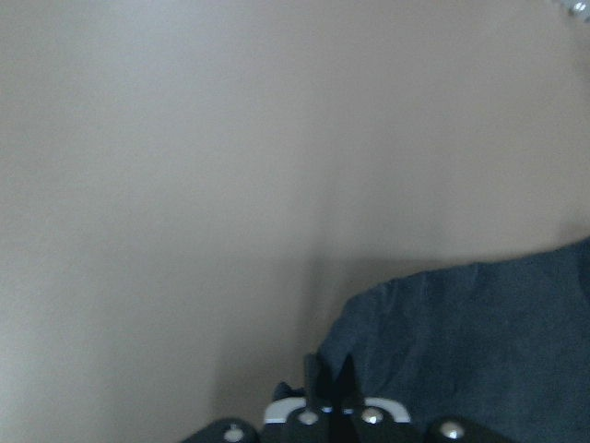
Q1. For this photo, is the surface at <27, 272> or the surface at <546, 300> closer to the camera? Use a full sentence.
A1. Measured from the camera, the closer of the surface at <27, 272> and the surface at <546, 300> is the surface at <27, 272>.

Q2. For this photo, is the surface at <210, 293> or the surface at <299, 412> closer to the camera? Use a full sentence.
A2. Measured from the camera, the closer of the surface at <210, 293> and the surface at <299, 412> is the surface at <299, 412>.

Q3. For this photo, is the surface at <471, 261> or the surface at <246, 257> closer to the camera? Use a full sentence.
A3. Measured from the camera, the closer of the surface at <471, 261> and the surface at <246, 257> is the surface at <246, 257>.

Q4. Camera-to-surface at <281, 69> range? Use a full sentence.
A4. Looking through the camera, the surface at <281, 69> is about 242mm away.

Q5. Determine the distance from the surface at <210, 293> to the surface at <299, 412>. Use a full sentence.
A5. A string stretched from the surface at <210, 293> to the surface at <299, 412> would measure 90mm.

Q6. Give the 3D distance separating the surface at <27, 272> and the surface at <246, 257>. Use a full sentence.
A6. The Euclidean distance from the surface at <27, 272> to the surface at <246, 257> measures 90mm.

